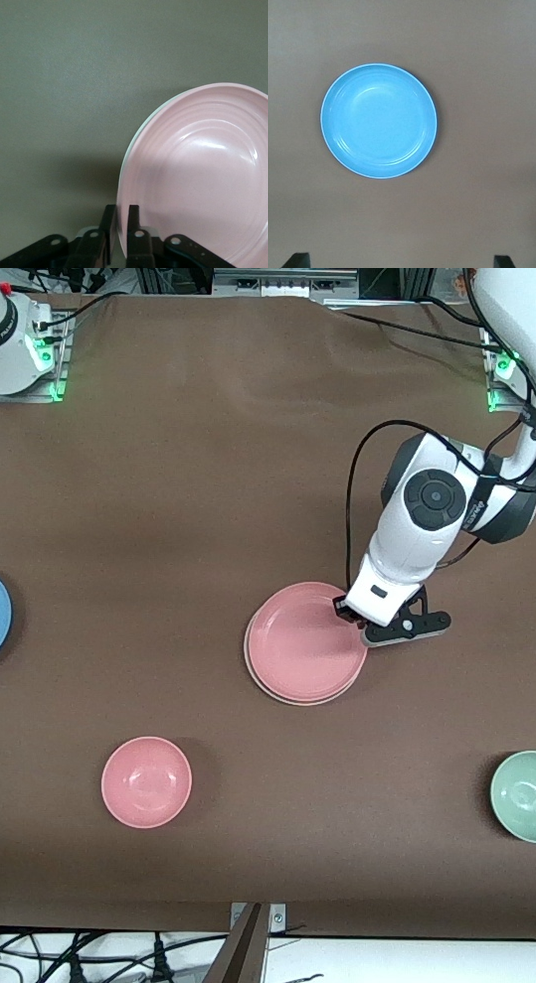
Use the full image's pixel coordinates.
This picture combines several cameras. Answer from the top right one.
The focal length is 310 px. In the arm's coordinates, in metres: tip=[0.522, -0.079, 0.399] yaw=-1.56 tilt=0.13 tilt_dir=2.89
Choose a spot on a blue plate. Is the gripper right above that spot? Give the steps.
Blue plate: at (379, 120)
Going straight down, the gripper lands at: (424, 129)
Offset right in the picture ≈ -0.079 m
Offset up in the picture ≈ 0.016 m
Picture right, in the arm's axes = (cos(yaw), sin(yaw)) = (cos(-1.56), sin(-1.56)) = (0.011, -1.000)
Picture up, in the arm's axes = (-sin(yaw), cos(yaw)) = (1.000, 0.011)
Move = offset right × picture right + offset up × picture up = -0.079 × (0.011, -1.000) + 0.016 × (1.000, 0.011) = (0.015, 0.079) m
Goal = tip + move = (0.522, -0.079) + (0.015, 0.079) = (0.537, 0.000) m
Length of the move = √(0.015² + 0.079²) = 0.080 m
Lined up (within 0.02 m)? 0.080 ≥ 0.02, so no
